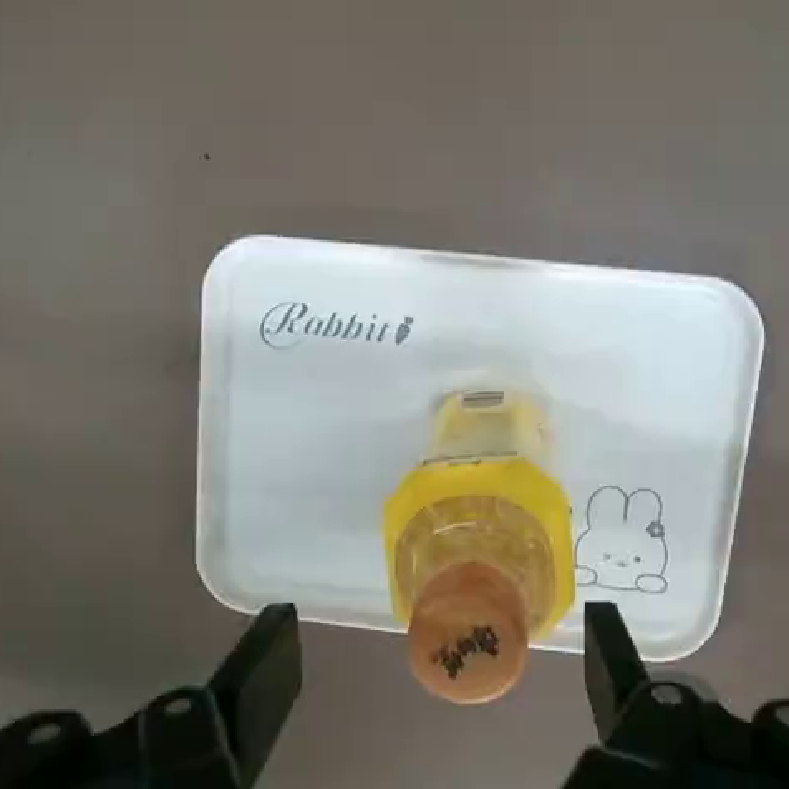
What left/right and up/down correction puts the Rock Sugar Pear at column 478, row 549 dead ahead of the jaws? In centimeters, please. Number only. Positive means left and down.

(-0.8, -1.1)

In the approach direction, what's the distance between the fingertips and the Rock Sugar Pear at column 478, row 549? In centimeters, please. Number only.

1.8

